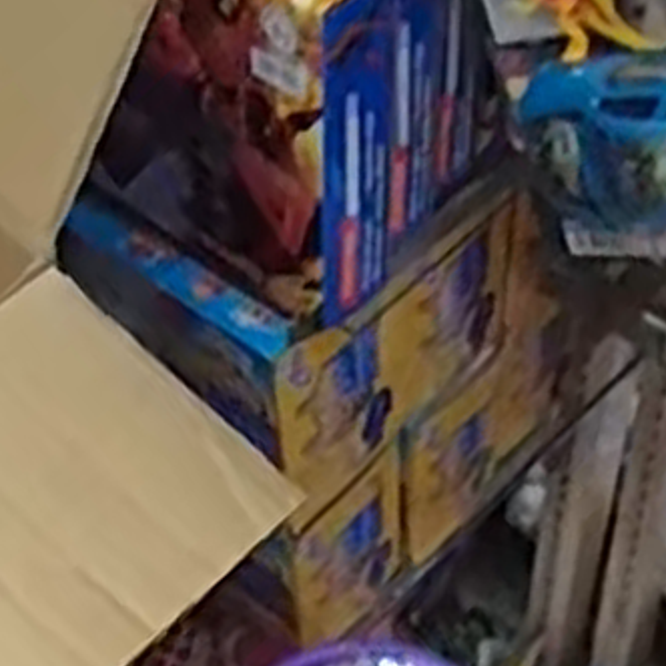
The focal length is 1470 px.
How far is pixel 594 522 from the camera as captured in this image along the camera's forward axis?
1.26 metres

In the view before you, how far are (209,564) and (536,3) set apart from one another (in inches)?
11.14

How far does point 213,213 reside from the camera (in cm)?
76.6

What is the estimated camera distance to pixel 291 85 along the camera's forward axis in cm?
63.6

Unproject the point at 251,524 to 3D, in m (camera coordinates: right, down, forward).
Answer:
(-0.028, 0.066, 0.518)

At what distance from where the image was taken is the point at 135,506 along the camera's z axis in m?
0.52

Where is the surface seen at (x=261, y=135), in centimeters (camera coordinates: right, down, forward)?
(-3.3, -9.1, 67.3)

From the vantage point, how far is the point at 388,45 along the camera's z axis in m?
0.65

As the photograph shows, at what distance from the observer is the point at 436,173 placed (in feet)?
2.54

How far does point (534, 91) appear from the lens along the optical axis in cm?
64.8

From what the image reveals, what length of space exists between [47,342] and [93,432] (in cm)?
4.2

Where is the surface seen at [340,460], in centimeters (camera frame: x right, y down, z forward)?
(0.4, 7.4, 86.3)

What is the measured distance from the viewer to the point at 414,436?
93.2cm

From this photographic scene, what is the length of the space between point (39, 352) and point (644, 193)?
0.803ft

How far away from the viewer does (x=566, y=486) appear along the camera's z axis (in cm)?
125.3

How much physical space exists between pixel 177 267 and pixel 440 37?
0.20 m

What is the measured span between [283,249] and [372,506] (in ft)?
0.89

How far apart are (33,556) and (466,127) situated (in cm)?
37.7
